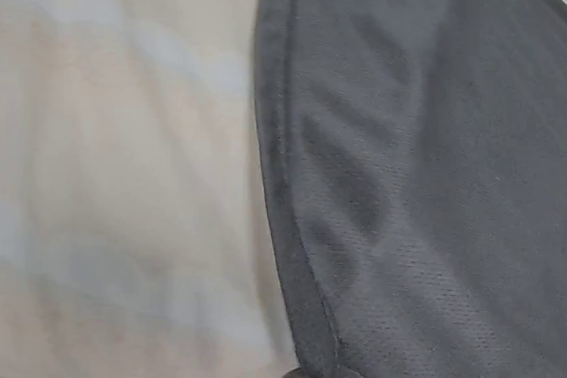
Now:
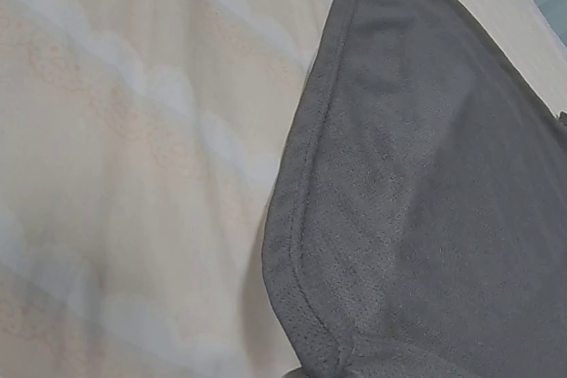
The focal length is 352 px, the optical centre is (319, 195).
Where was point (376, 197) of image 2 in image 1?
[372, 79]
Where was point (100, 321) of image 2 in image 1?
[43, 273]
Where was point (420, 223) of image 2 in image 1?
[435, 105]
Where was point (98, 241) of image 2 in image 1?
[29, 179]
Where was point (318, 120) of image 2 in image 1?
[280, 7]
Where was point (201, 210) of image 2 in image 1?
[149, 122]
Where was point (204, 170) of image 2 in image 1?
[148, 80]
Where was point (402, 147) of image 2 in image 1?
[393, 27]
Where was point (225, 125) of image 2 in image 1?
[168, 32]
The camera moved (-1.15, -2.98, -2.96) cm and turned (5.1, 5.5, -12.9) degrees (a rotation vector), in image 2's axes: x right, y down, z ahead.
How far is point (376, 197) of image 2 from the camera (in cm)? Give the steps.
In image 1: (372, 79)
Lens distortion: small
Corrected for the turn = (372, 79) rotated by (-5.1, -5.5, 12.9) degrees = (357, 124)
Disparity in y = 124 - 197 = -73 px
Pixels from centre = 124 - 195 = -71 px
Depth = (focal length * move down - pixels from centre * move ahead) / disparity = (352 * (-2.98) - (-71) * (-2.96)) / (-73) = (-1048.96 - 210.16) / (-73) = -1259.12 / (-73) = 17.2 cm
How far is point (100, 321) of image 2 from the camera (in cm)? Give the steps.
In image 1: (43, 273)
Lens distortion: too large to triangulate
Depth ~ 9.4 cm
